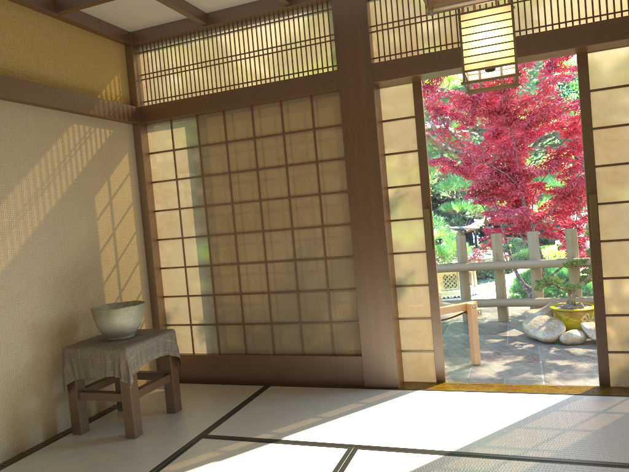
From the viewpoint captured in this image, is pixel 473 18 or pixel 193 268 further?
pixel 193 268

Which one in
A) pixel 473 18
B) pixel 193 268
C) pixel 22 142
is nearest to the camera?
pixel 473 18

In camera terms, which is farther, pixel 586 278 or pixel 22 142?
pixel 586 278

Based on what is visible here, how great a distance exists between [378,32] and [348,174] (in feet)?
3.43

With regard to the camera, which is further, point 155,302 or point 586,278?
point 586,278

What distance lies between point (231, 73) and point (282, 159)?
2.73ft

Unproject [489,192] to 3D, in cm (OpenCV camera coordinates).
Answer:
(218, -55, 680)

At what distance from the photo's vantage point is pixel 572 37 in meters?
3.45

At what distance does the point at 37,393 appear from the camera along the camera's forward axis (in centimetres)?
357

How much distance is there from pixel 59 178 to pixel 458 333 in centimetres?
424

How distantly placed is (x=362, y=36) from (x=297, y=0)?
59 centimetres

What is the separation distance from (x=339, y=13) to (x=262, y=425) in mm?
2910

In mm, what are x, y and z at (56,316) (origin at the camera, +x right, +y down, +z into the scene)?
(-1776, 553, 3755)

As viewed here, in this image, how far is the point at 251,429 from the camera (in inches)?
136

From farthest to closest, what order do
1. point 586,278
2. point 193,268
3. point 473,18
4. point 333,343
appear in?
point 586,278, point 193,268, point 333,343, point 473,18

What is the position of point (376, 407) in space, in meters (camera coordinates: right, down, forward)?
(0.41, 1.14, 3.64)

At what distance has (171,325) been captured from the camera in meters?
4.75

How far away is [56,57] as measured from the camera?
3.91 meters

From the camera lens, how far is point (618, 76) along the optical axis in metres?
3.54

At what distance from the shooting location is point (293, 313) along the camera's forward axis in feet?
14.3

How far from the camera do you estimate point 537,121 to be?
6.61 metres

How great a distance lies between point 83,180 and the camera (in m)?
4.07

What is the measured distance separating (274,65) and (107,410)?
2931 millimetres
